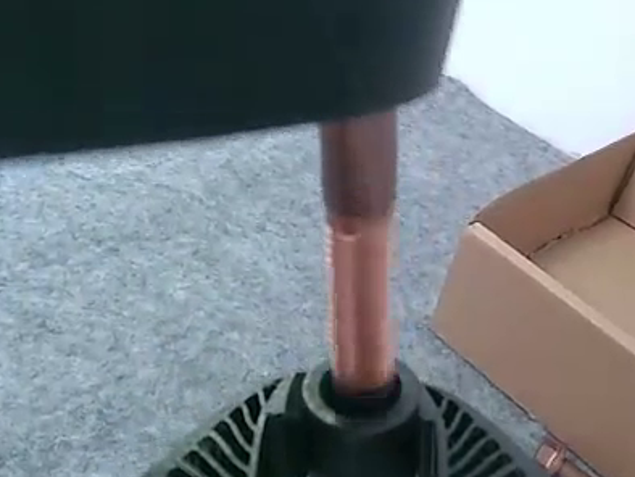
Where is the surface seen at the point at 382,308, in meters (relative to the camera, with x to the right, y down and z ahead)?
(0.010, 0.011, 0.111)

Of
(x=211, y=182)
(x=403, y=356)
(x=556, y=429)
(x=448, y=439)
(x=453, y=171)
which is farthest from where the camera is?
(x=453, y=171)

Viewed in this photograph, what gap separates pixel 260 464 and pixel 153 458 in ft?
0.623

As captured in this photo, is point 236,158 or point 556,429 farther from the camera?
point 236,158

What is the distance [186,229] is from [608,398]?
0.222 m

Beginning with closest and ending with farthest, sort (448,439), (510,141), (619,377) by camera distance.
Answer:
(448,439) < (619,377) < (510,141)

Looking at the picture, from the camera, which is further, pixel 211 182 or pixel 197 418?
pixel 211 182

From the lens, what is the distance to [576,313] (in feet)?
0.930

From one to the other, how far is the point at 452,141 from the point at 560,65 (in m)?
0.095

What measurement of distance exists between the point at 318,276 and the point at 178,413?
0.349 ft

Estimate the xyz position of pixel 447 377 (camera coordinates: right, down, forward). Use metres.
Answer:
(0.060, 0.065, 0.334)

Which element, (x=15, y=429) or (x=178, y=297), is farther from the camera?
(x=178, y=297)

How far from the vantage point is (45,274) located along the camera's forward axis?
1.136 feet

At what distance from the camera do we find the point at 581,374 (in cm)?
29.2

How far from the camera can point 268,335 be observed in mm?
337

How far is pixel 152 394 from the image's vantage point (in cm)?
30.5

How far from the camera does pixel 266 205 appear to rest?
41.0cm

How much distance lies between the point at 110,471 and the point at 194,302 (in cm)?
9.2

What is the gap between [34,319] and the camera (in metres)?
0.325

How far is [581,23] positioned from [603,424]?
0.301 metres

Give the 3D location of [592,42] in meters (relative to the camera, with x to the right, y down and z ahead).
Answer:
(0.186, -0.133, 0.482)

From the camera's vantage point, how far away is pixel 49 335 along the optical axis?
1.050 feet

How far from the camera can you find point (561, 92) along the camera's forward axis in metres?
0.512
